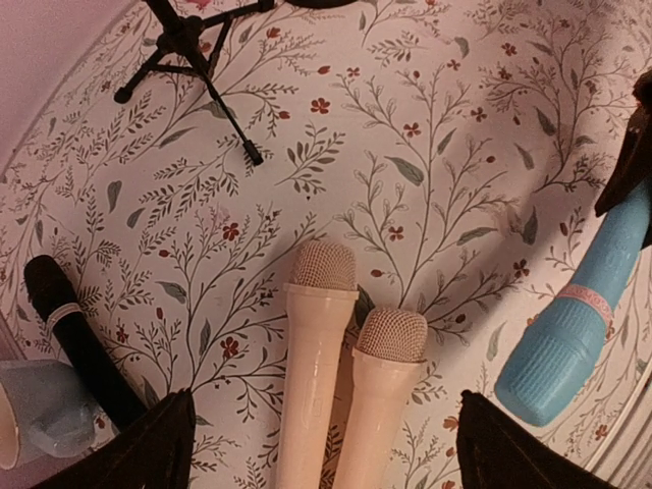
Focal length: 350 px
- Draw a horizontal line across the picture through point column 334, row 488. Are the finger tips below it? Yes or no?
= no
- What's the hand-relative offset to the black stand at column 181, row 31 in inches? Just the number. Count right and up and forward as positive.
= -4.4, 5.5, 8.1
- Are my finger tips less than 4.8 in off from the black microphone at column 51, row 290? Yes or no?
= no
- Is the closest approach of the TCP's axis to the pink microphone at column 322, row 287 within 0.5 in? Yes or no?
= no
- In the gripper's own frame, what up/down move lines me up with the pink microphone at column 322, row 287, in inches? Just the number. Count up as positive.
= -1.1
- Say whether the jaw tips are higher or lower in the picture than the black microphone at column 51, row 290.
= lower
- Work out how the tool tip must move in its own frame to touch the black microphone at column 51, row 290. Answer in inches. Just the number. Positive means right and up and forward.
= -9.5, -2.3, 5.4
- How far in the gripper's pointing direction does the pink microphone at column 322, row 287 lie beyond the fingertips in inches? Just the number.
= 4.4
